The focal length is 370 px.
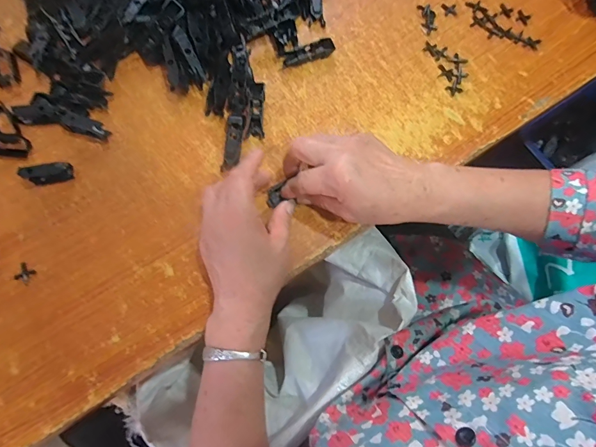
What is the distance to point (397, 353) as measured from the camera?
0.354 m

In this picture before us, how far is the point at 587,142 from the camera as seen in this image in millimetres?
897

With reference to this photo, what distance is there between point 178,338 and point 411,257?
0.964 ft

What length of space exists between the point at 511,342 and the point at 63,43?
0.545 m

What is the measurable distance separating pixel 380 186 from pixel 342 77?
181 mm

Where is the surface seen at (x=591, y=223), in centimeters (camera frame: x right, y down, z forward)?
(24.2, 0.0, 30.2)

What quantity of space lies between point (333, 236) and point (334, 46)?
229 mm

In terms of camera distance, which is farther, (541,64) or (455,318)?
(541,64)

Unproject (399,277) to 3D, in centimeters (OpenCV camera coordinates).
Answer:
(11.9, 6.3, 42.9)

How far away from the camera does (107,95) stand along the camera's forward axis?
41.0 cm

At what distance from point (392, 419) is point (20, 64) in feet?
1.750

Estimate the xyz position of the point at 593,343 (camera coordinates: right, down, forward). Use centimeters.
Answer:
(20.5, 8.3, 25.5)

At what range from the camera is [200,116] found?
1.348ft

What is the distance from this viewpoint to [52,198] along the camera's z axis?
0.386 meters

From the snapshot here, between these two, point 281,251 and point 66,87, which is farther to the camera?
point 66,87

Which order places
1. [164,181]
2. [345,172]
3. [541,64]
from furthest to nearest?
[541,64] > [164,181] > [345,172]

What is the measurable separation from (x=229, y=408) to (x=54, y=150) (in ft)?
1.080

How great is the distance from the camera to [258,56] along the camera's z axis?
0.434 metres

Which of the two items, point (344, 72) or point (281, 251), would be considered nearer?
point (281, 251)

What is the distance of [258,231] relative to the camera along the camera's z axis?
0.316m

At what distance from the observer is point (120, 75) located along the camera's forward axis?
425mm

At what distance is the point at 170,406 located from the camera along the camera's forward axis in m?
0.411

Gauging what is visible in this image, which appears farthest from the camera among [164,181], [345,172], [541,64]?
[541,64]
